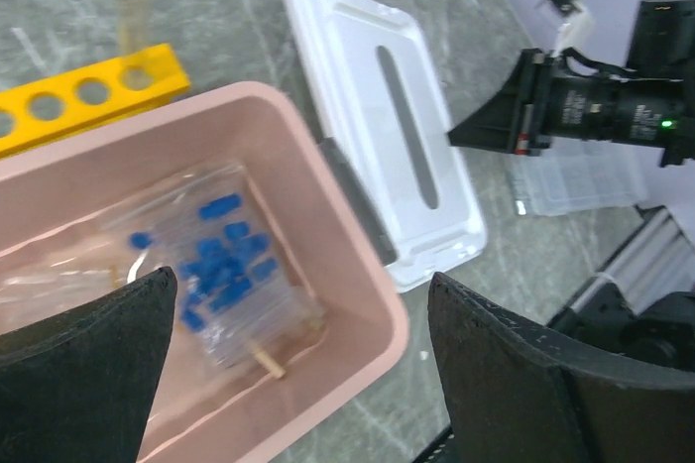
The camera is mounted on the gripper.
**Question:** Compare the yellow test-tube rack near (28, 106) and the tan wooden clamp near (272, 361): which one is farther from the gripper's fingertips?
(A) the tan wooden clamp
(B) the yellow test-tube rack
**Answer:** B

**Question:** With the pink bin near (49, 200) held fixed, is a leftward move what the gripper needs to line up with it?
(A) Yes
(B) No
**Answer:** A

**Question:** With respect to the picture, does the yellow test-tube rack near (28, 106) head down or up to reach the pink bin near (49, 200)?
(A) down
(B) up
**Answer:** A

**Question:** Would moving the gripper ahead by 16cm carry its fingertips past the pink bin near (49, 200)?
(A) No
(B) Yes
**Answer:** B

